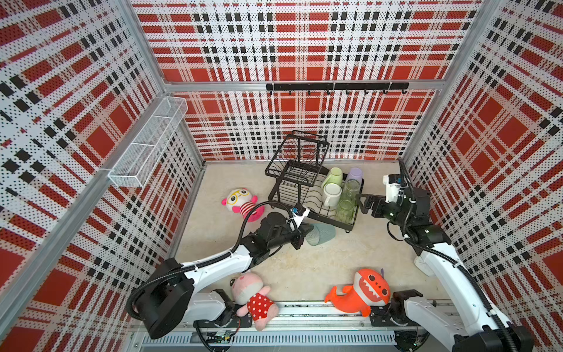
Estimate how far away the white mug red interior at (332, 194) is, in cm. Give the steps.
Endpoints: (332, 183), (332, 206)
Physical size ≈ 10.6 cm
Size in the image = 206 - 183 = 23 px
Focal length ≈ 210 px
Depth = focal length · physical size / size in the image = 210 · 10.6 / 23 = 96.8 cm
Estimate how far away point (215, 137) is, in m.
1.154
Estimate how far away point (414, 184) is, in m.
1.184
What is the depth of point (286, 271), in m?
0.858
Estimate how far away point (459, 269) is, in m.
0.466
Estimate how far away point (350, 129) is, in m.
1.133
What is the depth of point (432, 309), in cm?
57.2
